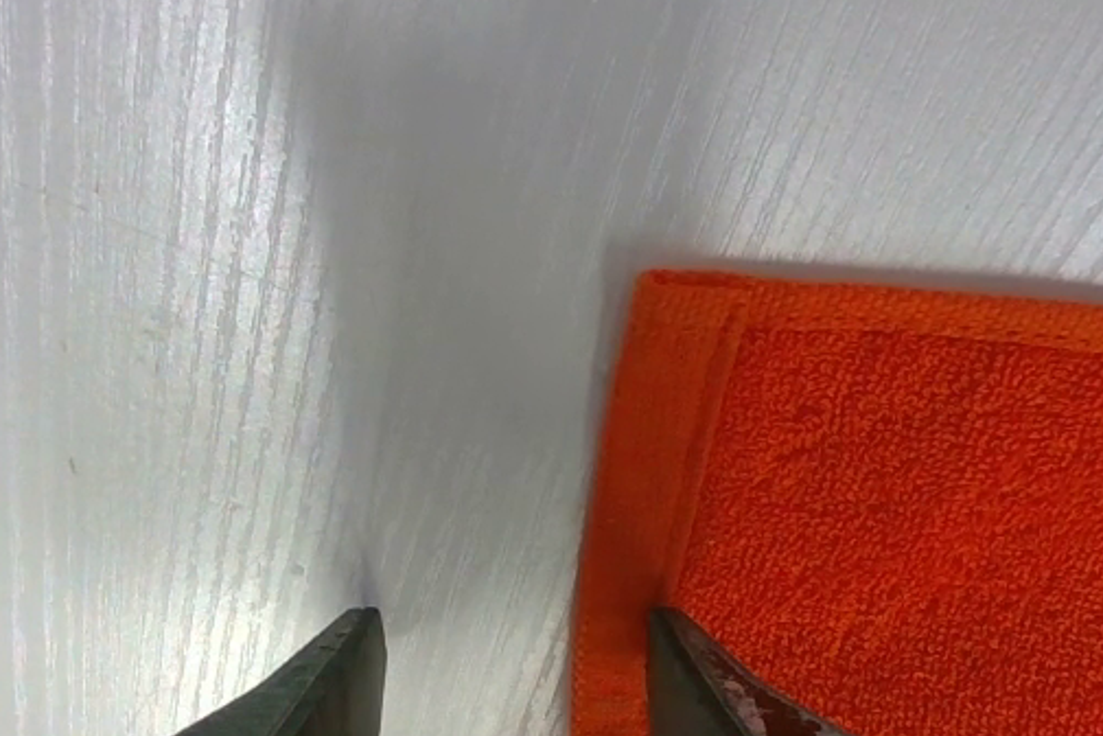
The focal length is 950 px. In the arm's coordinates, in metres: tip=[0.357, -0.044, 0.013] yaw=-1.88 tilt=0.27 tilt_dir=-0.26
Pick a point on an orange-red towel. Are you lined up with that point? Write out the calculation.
Orange-red towel: pixel (1040, 524)
Where the gripper would land: (512, 618)
Error right in the picture ~ 0.075 m
Error up in the picture ~ 0.022 m
Picture right, in the arm's axes = (cos(yaw), sin(yaw)) = (cos(-1.88), sin(-1.88)) = (-0.304, -0.953)
Picture up, in the arm's axes = (-sin(yaw), cos(yaw)) = (0.953, -0.304)
Move = error right * picture right + error up * picture up = 0.075 * (-0.304, -0.953) + 0.022 * (0.953, -0.304) = (-0.002, -0.078) m
Goal = tip + move = (0.357, -0.044) + (-0.002, -0.078) = (0.355, -0.122) m
Distance to move = sqrt((-0.002)**2 + (-0.078)**2) = 0.078 m
Lined up (within 0.02 m)? 0.078 >= 0.02, so no
